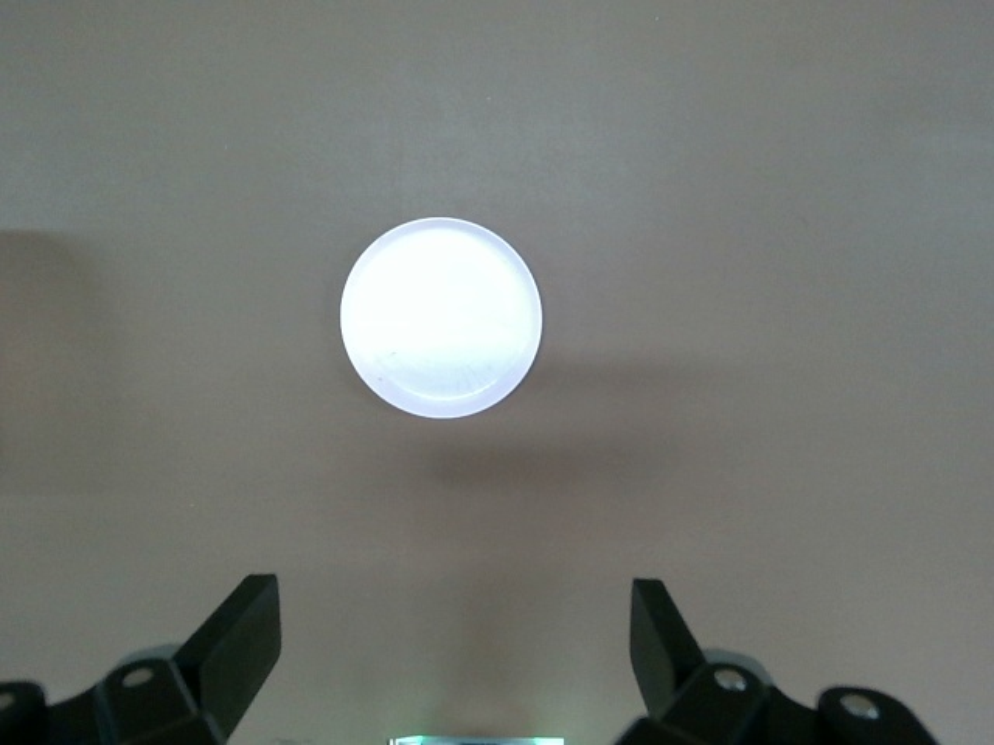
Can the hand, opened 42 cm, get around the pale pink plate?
yes
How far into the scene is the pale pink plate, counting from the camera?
around 56.1 cm
